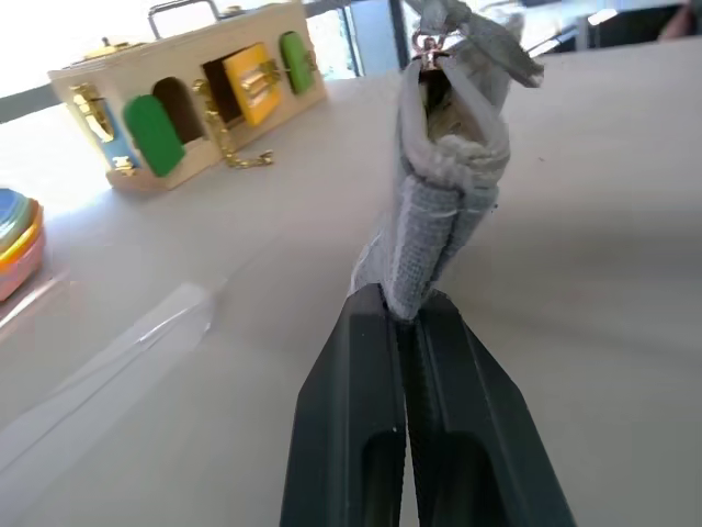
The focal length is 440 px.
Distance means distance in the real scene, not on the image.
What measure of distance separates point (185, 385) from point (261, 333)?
4.0cm

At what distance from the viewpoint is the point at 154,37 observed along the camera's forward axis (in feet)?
1.484

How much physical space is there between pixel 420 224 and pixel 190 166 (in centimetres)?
43.4

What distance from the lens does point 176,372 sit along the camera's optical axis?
199mm

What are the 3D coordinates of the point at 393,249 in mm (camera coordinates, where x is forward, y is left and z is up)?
(72, -7, 2)

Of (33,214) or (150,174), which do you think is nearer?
(33,214)

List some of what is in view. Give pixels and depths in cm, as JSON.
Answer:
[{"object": "grey plaid fabric pouch", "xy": [444, 187], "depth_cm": 6.2}]

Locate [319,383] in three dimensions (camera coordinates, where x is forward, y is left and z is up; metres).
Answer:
(0.067, 0.005, -0.018)

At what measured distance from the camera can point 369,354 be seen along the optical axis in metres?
0.068

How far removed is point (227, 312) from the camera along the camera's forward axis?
0.229 m

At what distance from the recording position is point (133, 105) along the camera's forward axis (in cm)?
38.7

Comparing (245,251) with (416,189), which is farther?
(245,251)

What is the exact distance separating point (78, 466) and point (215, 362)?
6.3cm

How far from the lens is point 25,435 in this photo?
18.8cm

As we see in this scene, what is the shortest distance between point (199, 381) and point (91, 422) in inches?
1.89

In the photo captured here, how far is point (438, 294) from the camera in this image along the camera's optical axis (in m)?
0.081

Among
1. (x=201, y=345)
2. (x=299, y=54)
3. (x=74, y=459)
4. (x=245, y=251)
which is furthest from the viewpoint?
(x=299, y=54)

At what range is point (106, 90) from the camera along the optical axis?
396 mm
